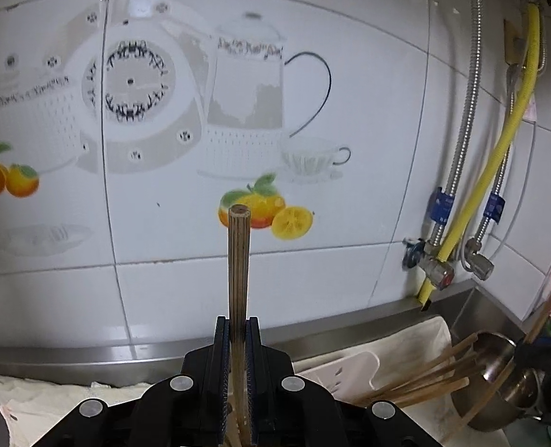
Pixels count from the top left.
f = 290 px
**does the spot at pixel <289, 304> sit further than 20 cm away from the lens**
Yes

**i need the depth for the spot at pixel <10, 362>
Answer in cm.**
20.1 cm

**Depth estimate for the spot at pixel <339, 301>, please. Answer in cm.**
38.3 cm

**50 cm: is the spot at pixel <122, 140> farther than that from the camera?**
No

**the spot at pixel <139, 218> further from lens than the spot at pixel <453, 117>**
No

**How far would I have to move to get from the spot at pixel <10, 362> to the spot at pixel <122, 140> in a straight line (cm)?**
28.7 cm

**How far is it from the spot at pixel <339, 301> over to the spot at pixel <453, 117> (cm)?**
30.1 cm

